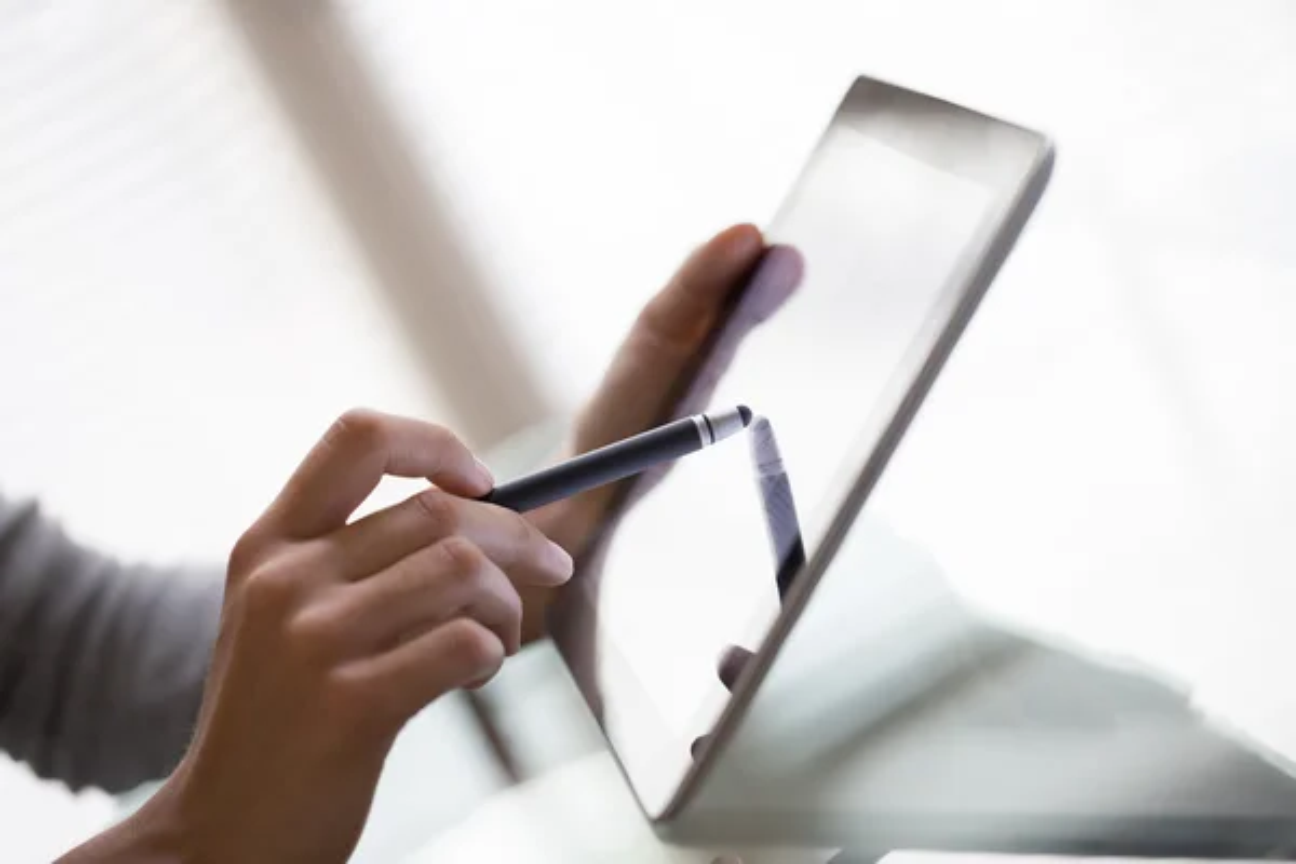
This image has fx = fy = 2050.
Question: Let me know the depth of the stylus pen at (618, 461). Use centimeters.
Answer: 55.4

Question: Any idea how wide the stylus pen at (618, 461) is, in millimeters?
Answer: 9

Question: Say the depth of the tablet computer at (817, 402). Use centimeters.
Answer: 55.8

